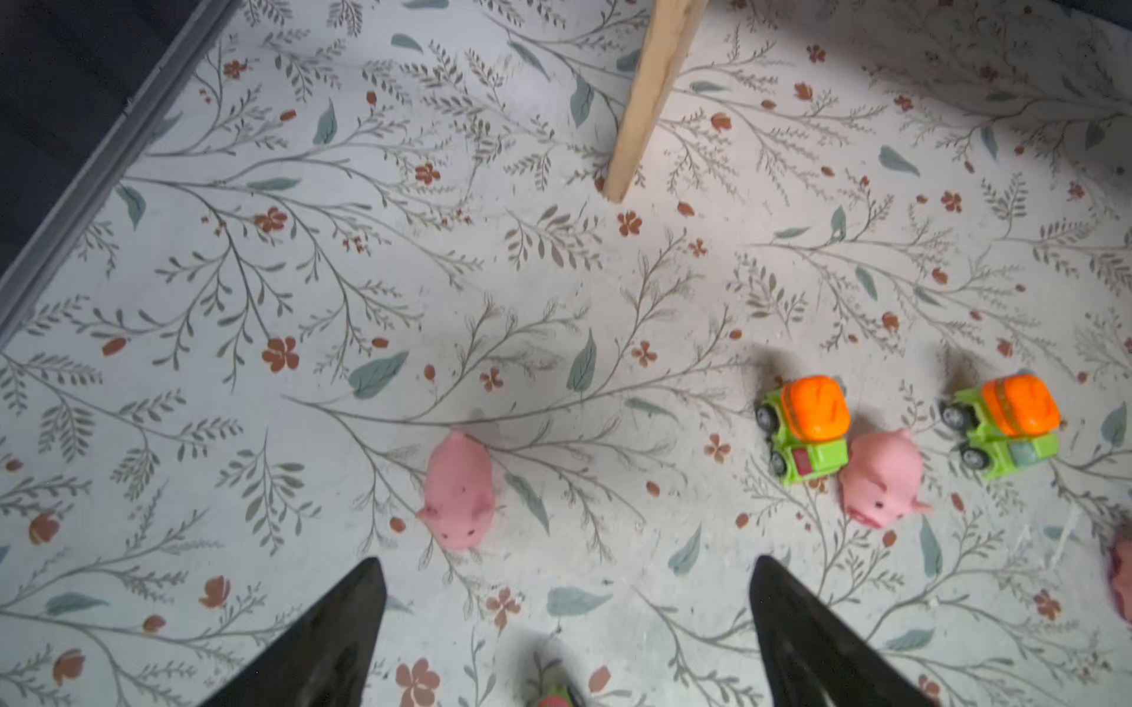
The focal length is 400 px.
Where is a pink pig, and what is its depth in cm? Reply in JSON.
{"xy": [460, 493], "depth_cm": 17.6}
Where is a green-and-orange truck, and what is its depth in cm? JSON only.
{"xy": [808, 431], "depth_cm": 19.3}
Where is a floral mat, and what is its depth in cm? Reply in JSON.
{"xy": [246, 276], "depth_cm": 21.6}
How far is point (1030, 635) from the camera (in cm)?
20.9
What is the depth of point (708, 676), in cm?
18.9
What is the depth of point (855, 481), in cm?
20.7
